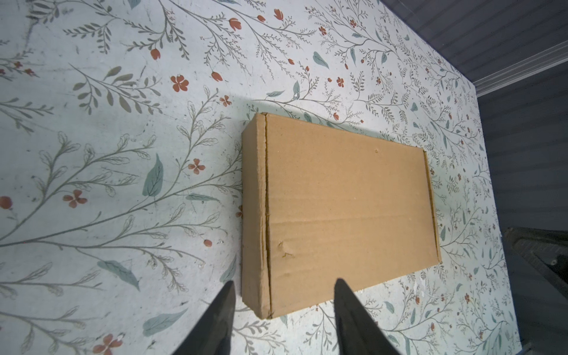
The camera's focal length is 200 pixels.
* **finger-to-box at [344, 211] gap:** 13.4 centimeters
